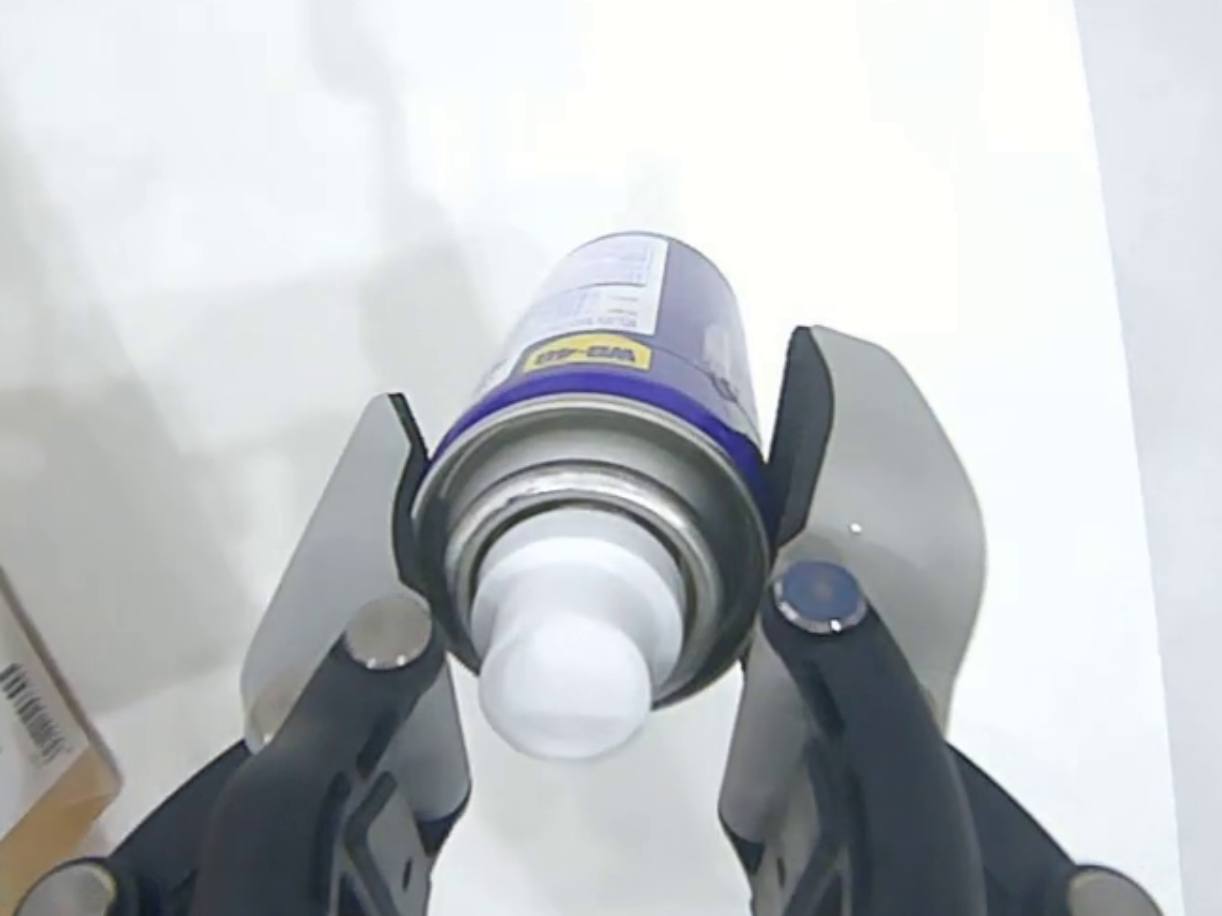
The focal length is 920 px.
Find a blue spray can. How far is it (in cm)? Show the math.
Position in the image: (594, 517)
Edges: (418, 524), (763, 470)
Apparent size = sqrt((763 - 418)^2 + (524 - 470)^2) = 349 px
True size: about 3.9 cm
Depth = focal length * true size / apparent size = 920 * 3.9 / 349 = 10.3 cm
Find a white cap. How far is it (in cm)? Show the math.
Position in the image: (577, 599)
Edges: (576, 505), (576, 759)
Apparent size = 759 - 505 = 254 px
True size: about 2.4 cm
Depth = focal length * true size / apparent size = 920 * 2.4 / 254 = 8.7 cm
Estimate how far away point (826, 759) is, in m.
0.079
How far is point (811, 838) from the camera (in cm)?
8.1
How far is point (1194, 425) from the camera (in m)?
0.821
